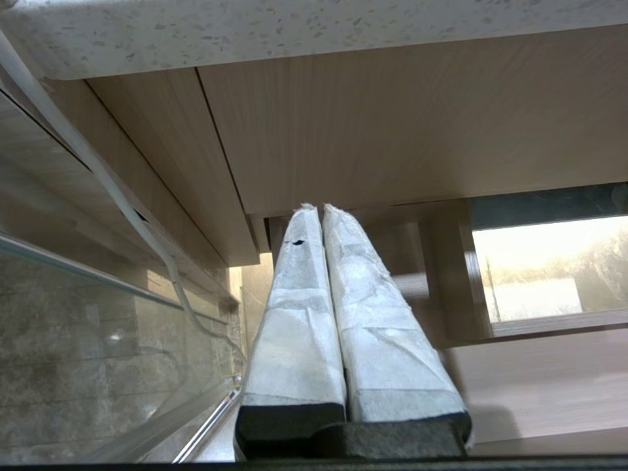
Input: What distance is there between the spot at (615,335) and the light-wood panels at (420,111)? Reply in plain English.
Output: Estimated: 631 mm.
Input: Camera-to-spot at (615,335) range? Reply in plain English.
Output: 705 mm from the camera.
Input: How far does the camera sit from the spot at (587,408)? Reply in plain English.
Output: Estimated at 673 mm.
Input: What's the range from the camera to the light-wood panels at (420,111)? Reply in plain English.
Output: Its depth is about 287 mm.
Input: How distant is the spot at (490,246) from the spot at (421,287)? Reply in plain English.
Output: The distance is about 159 mm.
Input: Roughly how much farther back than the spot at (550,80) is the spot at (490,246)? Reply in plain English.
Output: 482 mm farther.
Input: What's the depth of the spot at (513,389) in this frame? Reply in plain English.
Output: The camera is 670 mm from the spot at (513,389).
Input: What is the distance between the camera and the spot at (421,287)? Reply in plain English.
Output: Somewhere near 693 mm.
